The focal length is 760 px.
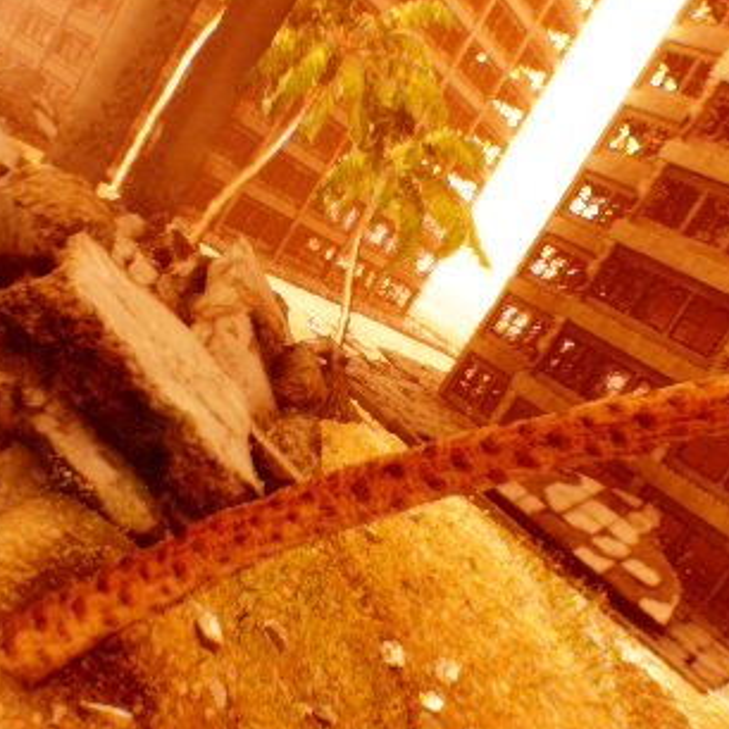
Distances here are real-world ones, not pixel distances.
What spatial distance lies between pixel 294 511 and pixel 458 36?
161 ft

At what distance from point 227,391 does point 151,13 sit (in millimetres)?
15276

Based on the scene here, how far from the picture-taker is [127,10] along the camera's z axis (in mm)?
19785

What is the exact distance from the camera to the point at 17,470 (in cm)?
662

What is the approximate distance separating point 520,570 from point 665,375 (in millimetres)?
10442

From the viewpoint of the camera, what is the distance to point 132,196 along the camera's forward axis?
2281 centimetres

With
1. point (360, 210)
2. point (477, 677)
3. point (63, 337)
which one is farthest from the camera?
point (360, 210)

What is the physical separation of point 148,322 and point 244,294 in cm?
513

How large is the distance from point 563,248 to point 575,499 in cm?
1323

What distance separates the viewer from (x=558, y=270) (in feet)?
115

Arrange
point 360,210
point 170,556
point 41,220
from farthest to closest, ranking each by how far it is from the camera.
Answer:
point 360,210, point 41,220, point 170,556

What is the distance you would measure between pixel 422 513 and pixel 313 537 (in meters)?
9.85

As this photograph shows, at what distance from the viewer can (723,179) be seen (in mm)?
23906

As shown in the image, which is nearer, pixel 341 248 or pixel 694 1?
pixel 694 1

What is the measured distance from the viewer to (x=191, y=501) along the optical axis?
7.22 meters

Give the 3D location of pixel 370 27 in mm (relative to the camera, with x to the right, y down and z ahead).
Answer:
(154, -10316, 22622)

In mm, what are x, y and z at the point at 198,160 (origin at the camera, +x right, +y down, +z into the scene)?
(-5203, -6410, 23207)

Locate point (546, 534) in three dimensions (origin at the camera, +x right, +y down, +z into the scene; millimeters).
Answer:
(4747, 4411, 20701)

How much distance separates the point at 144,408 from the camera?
7.25 metres

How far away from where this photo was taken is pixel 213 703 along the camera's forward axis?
258 inches

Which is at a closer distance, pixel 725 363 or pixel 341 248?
pixel 725 363

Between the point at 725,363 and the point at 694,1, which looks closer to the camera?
the point at 725,363

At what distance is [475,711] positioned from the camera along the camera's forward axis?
10289mm
